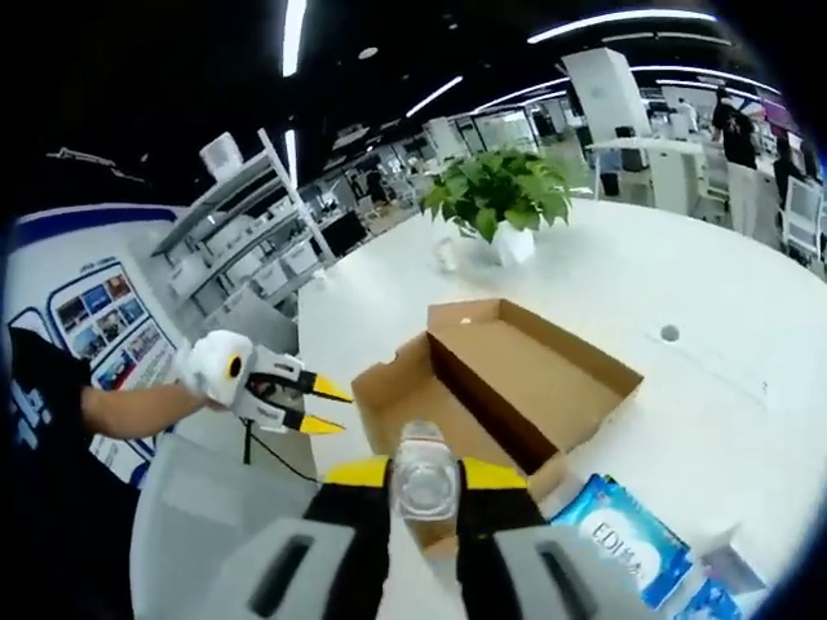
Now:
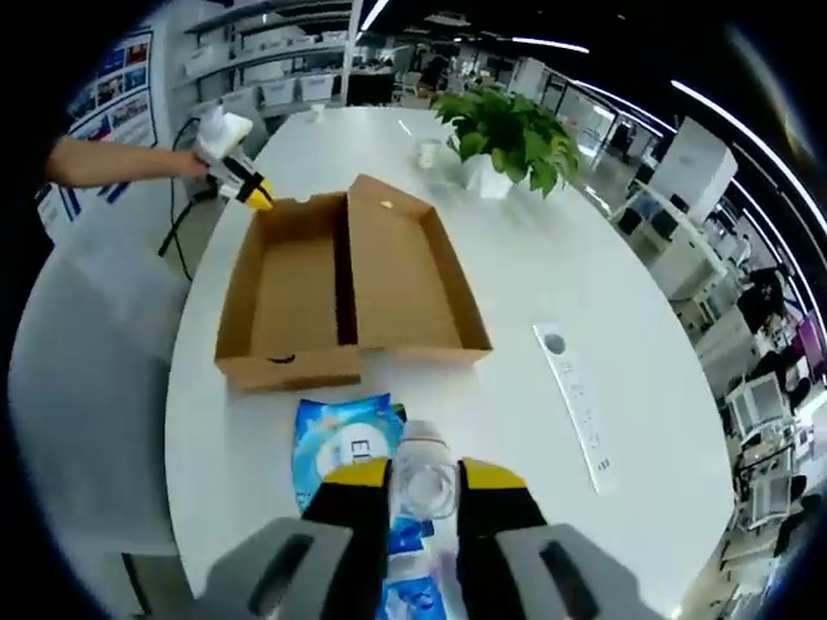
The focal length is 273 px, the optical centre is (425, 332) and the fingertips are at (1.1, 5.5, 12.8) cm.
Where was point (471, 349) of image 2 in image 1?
[632, 391]
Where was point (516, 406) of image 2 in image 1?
[685, 404]
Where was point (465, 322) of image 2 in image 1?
[607, 372]
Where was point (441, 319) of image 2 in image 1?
[588, 385]
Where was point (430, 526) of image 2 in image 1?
[686, 545]
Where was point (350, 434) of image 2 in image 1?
[591, 527]
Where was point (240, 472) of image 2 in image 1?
out of view
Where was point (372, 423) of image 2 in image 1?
[600, 506]
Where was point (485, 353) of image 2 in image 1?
[640, 384]
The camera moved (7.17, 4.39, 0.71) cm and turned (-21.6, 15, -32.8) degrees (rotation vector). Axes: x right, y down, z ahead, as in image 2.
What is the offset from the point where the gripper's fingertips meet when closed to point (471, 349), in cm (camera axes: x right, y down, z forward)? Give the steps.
In image 1: (632, 391)
Lens distortion: too large to triangulate
Depth by eye ≈ 30.0 cm
Right of the camera = (x − centre x) × depth ÷ focal length = (471 − 425) × 30.0 ÷ 273 = 5.1 cm
Down from the camera = (y − centre y) × depth ÷ focal length = (349 − 332) × 30.0 ÷ 273 = 1.9 cm
Offset = (right, down, depth) − fingertips = (5.1, 1.9, 30.0) − (1.1, 5.5, 12.8) = (4.0, -3.6, 17.2) cm
Would the fingertips close on that exact spot? no
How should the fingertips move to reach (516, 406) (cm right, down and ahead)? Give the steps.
In image 1: (685, 404)
Lens distortion: too large to triangulate
Depth by eye ≈ 33.9 cm
Right of the camera ≈ 12.1 cm
Down from the camera ≈ 9.8 cm
Offset = (right, down, depth) − fingertips = (12.1, 9.8, 33.9) − (1.1, 5.5, 12.8) = (11.0, 4.3, 21.1) cm
Would the fingertips close on that exact spot? no
